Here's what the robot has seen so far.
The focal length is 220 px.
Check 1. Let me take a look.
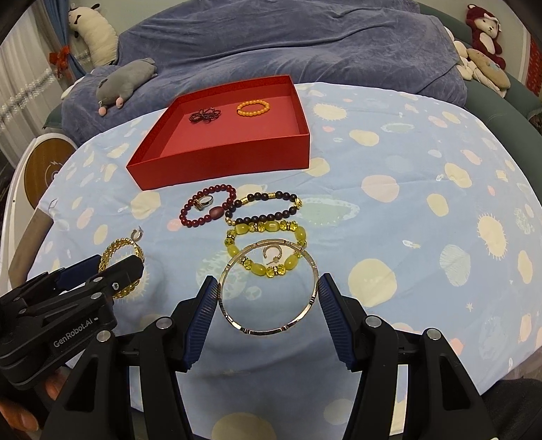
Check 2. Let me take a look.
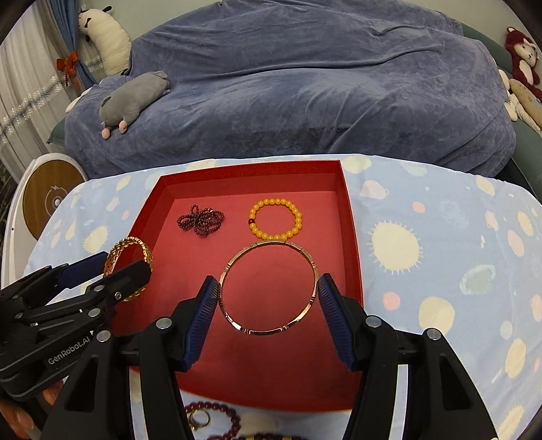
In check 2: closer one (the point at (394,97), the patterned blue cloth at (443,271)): patterned blue cloth at (443,271)
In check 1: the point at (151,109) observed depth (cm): 81.3
